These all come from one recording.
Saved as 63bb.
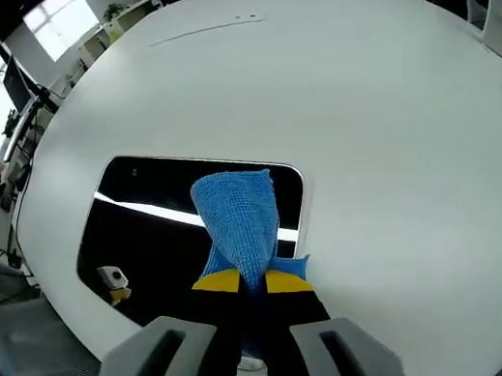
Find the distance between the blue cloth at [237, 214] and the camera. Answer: Somewhere near 4.1 in.
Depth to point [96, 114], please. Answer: Its depth is about 10.6 in.
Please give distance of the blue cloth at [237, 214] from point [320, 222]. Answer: That's roughly 2.5 in.
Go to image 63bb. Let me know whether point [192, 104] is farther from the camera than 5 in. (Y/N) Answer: Y.
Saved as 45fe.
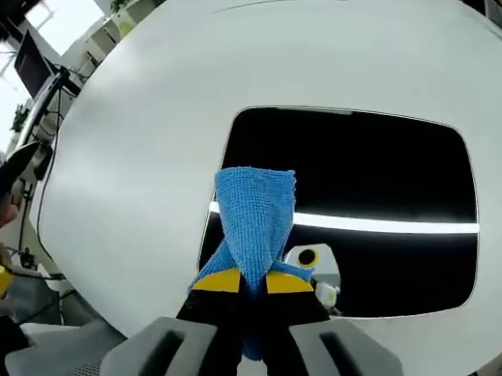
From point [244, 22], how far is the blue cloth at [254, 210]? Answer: Roughly 12.5 in.
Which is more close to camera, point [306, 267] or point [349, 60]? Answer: Point [306, 267].
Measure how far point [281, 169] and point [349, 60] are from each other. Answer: Somewhere around 6.1 in.
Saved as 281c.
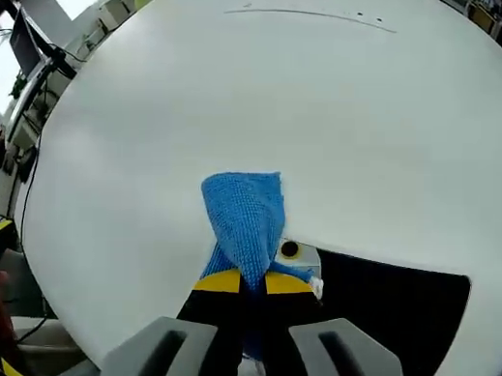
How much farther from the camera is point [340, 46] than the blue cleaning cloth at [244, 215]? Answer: Around 3.0 in, I think.
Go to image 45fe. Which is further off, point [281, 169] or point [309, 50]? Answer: Point [309, 50] is more distant.
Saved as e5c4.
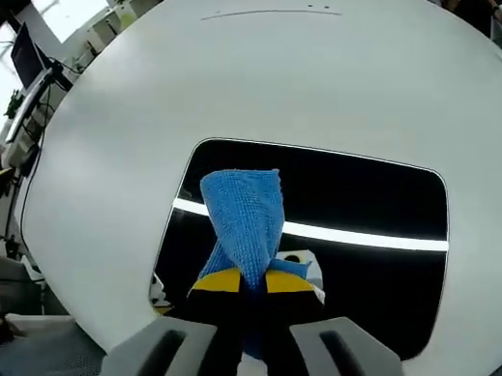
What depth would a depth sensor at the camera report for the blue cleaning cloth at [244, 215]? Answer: The camera is 4.2 in from the blue cleaning cloth at [244, 215].
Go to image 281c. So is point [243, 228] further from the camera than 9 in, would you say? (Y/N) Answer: N.
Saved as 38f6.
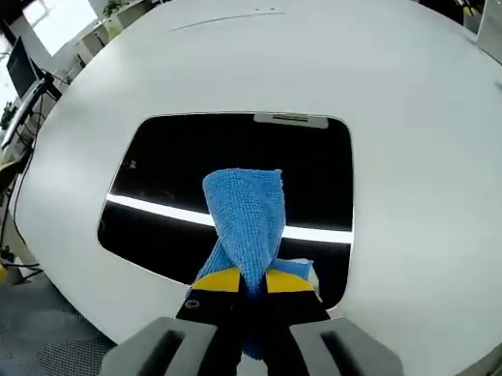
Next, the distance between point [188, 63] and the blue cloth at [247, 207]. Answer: Best guess: 10.0 in.
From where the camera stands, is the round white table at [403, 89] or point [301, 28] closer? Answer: The round white table at [403, 89] is closer.
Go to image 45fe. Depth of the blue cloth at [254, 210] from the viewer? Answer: Its depth is about 4.2 in.
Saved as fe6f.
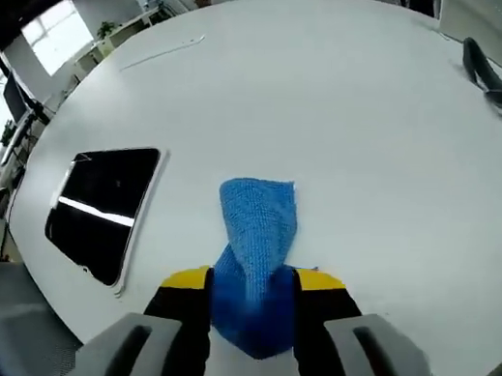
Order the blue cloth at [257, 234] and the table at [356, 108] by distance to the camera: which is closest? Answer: The blue cloth is in front.
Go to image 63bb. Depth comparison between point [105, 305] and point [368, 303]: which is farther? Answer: It's point [105, 305].
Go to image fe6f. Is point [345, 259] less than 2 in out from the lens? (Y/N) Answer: N.
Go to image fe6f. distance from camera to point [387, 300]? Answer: Roughly 4.0 in from the viewpoint.
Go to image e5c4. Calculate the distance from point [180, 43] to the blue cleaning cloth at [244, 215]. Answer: I'd say 13.0 in.
